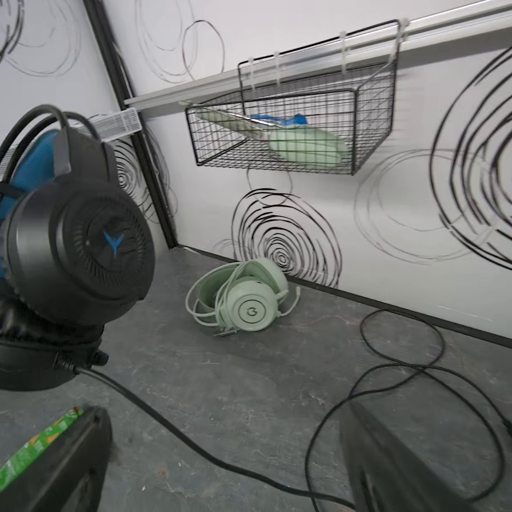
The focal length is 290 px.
[request] If you read the photo like a line of Hebrew text, does the black headphones at (24, 322) come before or after the middle?
[reply] After
[request] To keep a tool well away from the mint-green headphones at (243, 290), on which side of the black headphones at (24, 322) should it wait, left or right in the image?
[reply] Left
[request] To measure how far the mint-green headphones at (243, 290) is from the gripper, holding the tape's zero end at the gripper, which way would the tape run as seen from the camera, right or left?
[reply] Right
